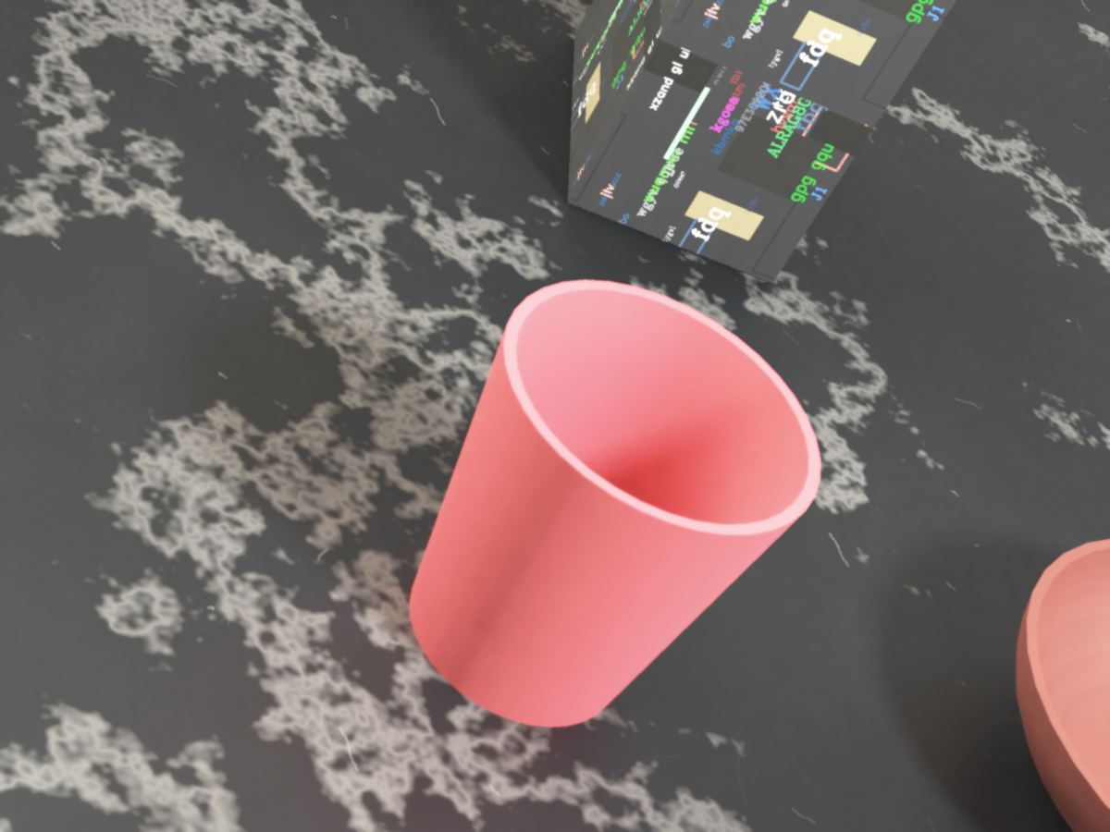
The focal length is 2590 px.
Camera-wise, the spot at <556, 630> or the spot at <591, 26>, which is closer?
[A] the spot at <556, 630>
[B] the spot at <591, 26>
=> A
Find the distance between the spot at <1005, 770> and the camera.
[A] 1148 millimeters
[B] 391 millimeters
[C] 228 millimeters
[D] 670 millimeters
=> D
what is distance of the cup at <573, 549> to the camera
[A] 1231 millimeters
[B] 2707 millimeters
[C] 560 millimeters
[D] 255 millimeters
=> C
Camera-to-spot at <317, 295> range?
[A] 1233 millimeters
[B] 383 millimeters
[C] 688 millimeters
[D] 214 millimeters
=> C
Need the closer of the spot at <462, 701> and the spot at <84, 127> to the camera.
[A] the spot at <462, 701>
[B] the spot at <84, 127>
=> A
